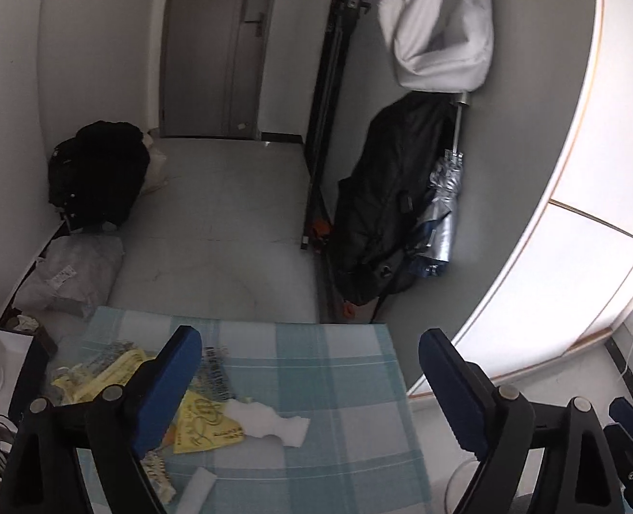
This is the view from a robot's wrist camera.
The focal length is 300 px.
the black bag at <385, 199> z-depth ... 49.5 cm
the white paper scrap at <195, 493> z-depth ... 20.6 cm
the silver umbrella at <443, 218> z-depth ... 46.0 cm
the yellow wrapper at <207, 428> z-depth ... 26.0 cm
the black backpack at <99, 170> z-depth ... 82.2 cm
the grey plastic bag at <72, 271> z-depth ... 72.6 cm
